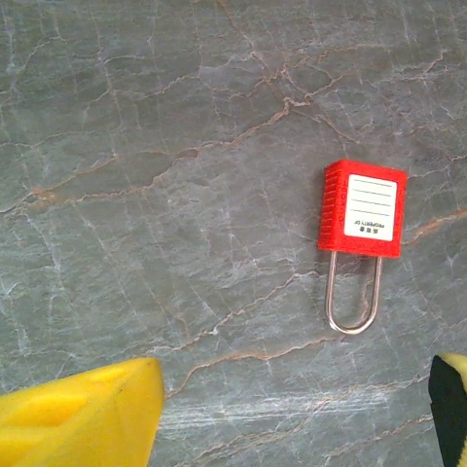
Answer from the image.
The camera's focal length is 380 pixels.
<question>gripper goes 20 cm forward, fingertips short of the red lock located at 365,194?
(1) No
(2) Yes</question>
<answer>(1) No</answer>
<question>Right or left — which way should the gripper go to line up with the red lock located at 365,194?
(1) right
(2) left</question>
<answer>(1) right</answer>
